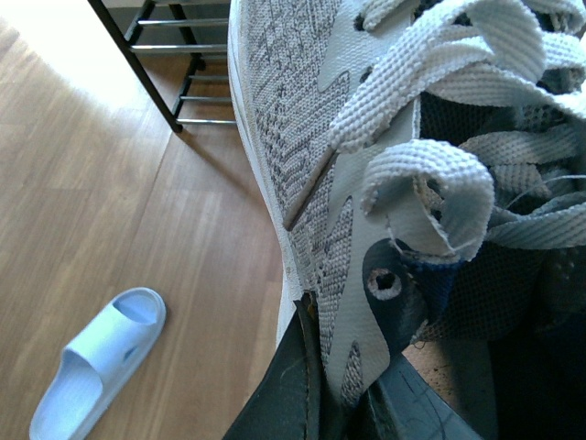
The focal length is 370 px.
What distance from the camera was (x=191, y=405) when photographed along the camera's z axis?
19.58 inches

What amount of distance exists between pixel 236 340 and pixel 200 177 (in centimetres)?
30.8

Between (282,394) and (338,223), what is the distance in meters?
0.033

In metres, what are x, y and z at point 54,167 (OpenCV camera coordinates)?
(-0.481, -0.117, 0.732)

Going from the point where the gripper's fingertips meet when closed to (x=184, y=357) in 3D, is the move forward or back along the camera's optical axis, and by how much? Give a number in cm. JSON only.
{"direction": "forward", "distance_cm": 42.6}

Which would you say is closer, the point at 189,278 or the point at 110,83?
the point at 189,278

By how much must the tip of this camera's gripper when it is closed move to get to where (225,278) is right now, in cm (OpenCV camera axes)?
(-11.5, 6.2, 47.6)

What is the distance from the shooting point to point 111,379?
0.521 meters

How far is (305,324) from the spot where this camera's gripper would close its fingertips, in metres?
0.024

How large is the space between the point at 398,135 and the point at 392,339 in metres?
0.036

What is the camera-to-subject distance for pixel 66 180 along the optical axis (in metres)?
0.711

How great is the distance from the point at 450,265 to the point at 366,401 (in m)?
0.028

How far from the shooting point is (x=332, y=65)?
8.7 cm

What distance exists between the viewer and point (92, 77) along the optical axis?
85.4 cm

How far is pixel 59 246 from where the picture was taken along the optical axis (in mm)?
643

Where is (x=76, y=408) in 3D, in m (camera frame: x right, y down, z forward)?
(-0.308, 0.261, 0.516)

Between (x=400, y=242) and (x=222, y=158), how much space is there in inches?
25.96

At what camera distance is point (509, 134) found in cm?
8.3

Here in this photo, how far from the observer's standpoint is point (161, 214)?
650 mm

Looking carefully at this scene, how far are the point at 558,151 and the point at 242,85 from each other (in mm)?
91

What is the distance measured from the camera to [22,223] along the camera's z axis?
2.220ft

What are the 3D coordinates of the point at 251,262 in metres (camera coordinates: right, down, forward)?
(-0.066, 0.060, 0.586)

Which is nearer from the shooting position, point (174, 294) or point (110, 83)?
point (174, 294)

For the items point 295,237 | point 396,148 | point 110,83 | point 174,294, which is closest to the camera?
point 396,148

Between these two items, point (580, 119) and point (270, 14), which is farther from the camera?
point (270, 14)

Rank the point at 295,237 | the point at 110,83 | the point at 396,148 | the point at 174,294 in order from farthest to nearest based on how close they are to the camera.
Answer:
the point at 110,83
the point at 174,294
the point at 295,237
the point at 396,148

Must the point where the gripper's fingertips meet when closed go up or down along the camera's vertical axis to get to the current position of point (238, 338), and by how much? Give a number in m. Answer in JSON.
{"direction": "down", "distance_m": 0.144}
